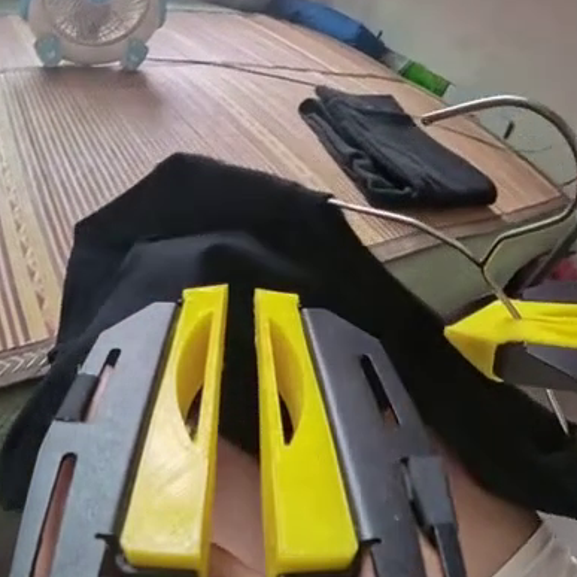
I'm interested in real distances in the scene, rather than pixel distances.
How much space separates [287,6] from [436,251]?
1.840 meters

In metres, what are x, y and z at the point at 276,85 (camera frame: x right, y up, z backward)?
(-0.023, 0.546, -1.062)

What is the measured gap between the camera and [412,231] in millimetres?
695

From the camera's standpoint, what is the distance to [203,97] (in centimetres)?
87.8

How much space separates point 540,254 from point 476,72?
96.3 centimetres

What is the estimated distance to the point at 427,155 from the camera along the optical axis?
88.7 cm

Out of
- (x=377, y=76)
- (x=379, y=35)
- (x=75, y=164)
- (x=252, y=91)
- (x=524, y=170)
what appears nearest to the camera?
(x=75, y=164)

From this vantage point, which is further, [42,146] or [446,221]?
[446,221]

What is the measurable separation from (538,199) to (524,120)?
61.8cm

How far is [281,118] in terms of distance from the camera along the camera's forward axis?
90.7cm

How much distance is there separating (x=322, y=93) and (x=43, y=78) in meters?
0.628

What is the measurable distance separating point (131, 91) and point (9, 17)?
88.5cm

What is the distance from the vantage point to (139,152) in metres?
0.646

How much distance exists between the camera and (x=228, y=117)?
2.740ft

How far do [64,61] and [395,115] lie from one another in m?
0.824

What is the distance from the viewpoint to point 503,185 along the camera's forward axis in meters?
1.068

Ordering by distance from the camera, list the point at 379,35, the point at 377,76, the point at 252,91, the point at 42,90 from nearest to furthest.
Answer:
the point at 42,90
the point at 252,91
the point at 377,76
the point at 379,35

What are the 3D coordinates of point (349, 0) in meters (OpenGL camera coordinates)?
(0.345, 1.480, -1.881)

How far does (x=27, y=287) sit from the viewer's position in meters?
0.402

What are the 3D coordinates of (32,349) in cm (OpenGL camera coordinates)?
(-25.0, -5.8, -35.8)

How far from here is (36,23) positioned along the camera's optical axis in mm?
716

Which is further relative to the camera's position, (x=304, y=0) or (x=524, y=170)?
(x=304, y=0)

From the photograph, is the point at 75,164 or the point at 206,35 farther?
the point at 206,35
